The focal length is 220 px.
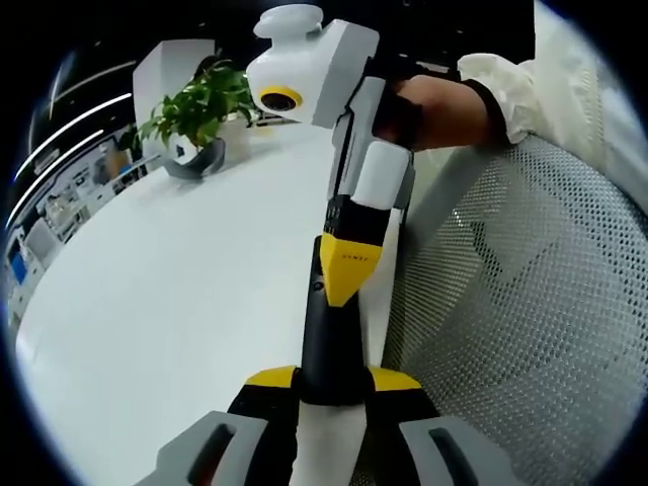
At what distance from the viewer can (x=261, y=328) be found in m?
0.154

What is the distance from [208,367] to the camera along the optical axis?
4.90 inches

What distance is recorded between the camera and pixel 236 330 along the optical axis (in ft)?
0.495

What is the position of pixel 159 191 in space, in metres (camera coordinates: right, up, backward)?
(-0.480, 0.185, -0.418)

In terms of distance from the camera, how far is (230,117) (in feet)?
1.414

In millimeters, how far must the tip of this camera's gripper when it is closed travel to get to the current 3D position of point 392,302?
69

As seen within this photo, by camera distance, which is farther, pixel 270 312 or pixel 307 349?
pixel 270 312

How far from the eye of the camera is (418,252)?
18.7 centimetres

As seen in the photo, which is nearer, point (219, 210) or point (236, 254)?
point (236, 254)

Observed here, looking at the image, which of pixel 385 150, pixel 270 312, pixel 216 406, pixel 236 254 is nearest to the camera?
pixel 385 150

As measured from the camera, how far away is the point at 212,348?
0.136 metres

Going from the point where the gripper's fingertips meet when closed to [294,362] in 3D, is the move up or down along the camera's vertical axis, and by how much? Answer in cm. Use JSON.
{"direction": "down", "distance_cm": 2.1}

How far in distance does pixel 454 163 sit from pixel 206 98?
529mm

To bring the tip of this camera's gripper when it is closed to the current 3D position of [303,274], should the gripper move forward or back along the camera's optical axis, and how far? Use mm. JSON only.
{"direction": "forward", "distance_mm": 71}

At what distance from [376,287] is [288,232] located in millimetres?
125

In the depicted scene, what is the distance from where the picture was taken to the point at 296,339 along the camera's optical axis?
5.80 inches

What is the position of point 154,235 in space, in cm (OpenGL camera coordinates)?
(-29.7, 4.0, -25.8)

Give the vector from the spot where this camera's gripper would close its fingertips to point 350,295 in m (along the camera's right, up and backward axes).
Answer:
(0.012, 0.029, -0.001)

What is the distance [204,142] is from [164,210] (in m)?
0.248

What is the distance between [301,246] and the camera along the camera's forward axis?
227mm

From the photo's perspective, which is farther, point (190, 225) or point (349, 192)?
point (190, 225)

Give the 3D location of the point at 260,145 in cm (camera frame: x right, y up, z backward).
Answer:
(-26.7, 41.2, -66.1)

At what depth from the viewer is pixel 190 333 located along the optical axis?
0.144 meters

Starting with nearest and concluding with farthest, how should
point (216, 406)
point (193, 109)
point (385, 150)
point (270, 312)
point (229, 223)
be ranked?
point (385, 150) < point (216, 406) < point (270, 312) < point (229, 223) < point (193, 109)

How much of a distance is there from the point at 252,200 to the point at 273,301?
20.6 cm

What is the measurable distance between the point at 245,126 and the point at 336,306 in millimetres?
597
